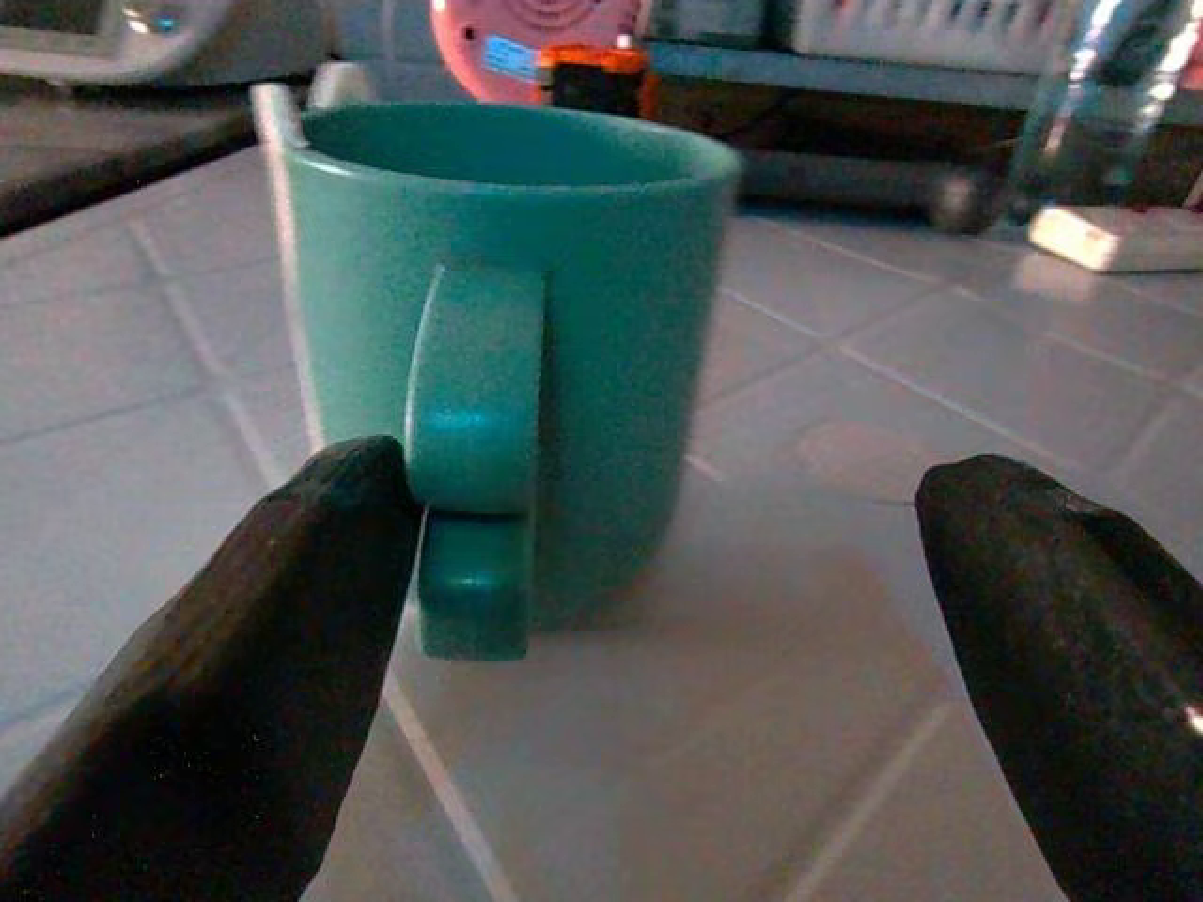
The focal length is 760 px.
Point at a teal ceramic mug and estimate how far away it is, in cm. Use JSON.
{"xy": [499, 267], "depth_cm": 10.1}
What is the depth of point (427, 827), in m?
0.118
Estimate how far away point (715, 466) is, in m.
0.214
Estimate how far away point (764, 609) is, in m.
0.166
